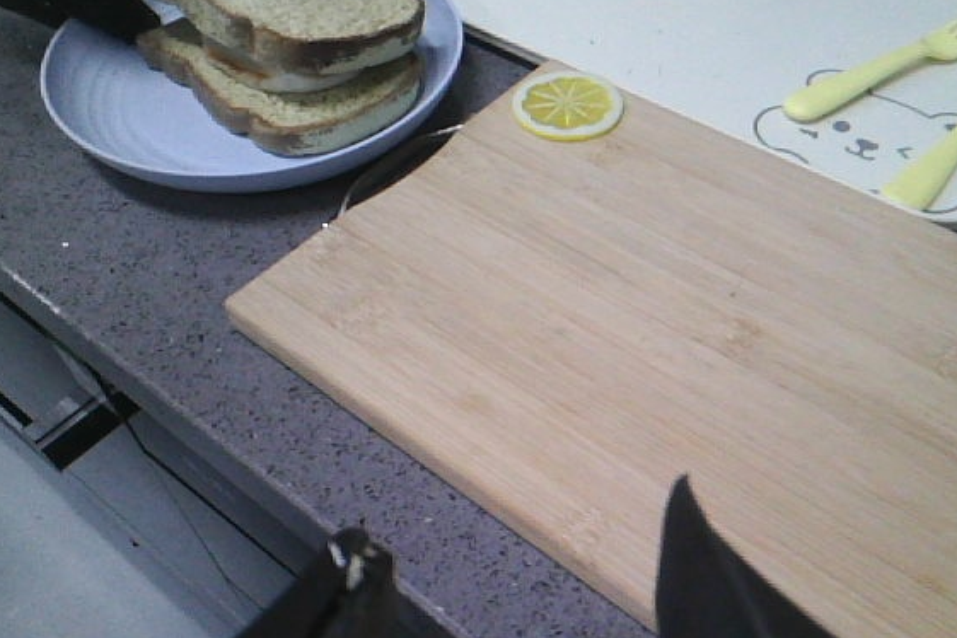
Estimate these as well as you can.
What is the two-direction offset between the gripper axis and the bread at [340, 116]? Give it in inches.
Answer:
3.5 inches left and 1.3 inches up
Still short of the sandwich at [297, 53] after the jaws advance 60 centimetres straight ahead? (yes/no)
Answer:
no
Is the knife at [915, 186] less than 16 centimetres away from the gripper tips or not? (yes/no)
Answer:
no
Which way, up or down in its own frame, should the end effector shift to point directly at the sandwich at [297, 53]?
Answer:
up
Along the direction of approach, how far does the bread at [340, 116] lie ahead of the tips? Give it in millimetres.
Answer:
approximately 352 millimetres
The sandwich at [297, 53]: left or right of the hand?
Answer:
left
